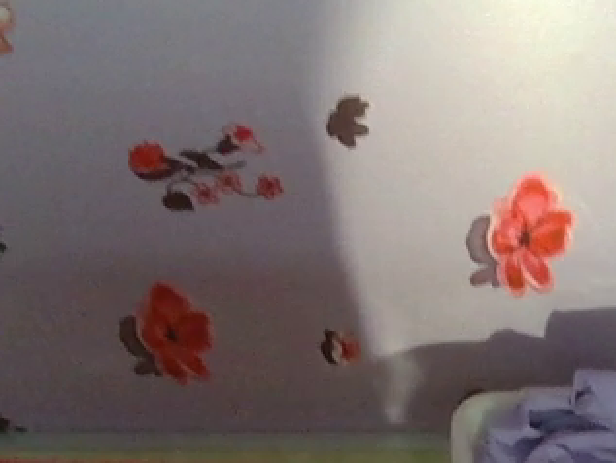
[request] Give the depth of the spot at (607,275) relative to the camera. Measure in metres. Digits only.
[reply] 0.624
[request] Give the depth of the white basket @ (467,427) relative to the camera. Measure in metres. Digits only.
[reply] 0.600
[request] Give the depth of the spot at (238,76) relative to the camera. Measure in metres. Digits only.
[reply] 0.571
[request] Give the depth of the spot at (498,47) relative to the camera. Measure in metres. Digits only.
[reply] 0.530
[request] Give the depth of the spot at (205,209) relative to the camera. Measure in metres. Digits only.
[reply] 0.639
